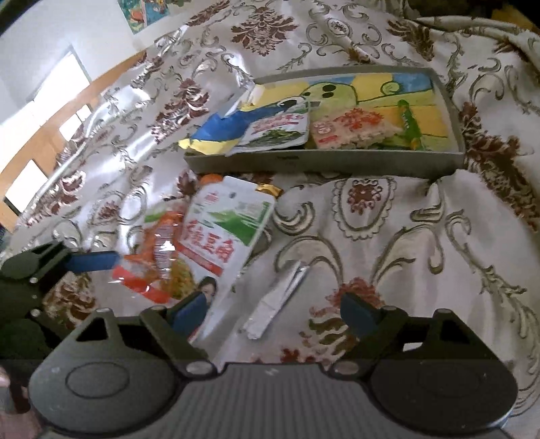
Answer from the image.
[request] Starting at the camera, which would the arm touch after the shorter straight move, the green-bean packet at <277, 130> or the slim silver stick packet at <277, 304>?
[reply] the slim silver stick packet
[request] To move the view from the gold wrapper over to the red packet at <351, 130>, should the camera pan right or left?
[reply] right
[request] Tap the red packet at <351, 130> on its left side, camera view. Does the red packet at <351, 130> end up farther or closer, relative to the gold wrapper?
[reply] farther
